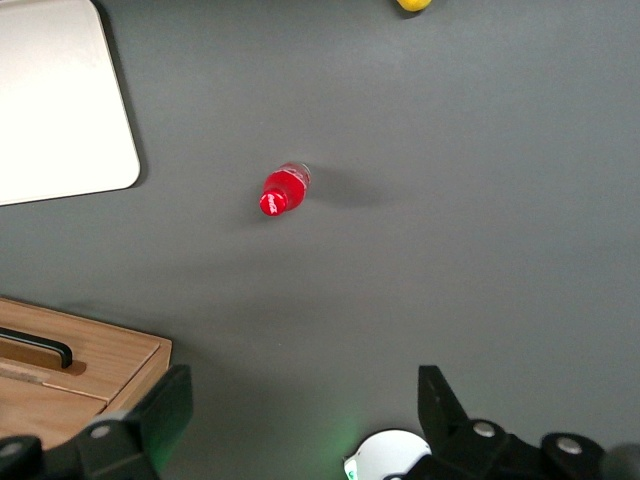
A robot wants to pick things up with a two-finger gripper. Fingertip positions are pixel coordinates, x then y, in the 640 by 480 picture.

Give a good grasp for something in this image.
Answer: [[280, 167], [282, 224]]

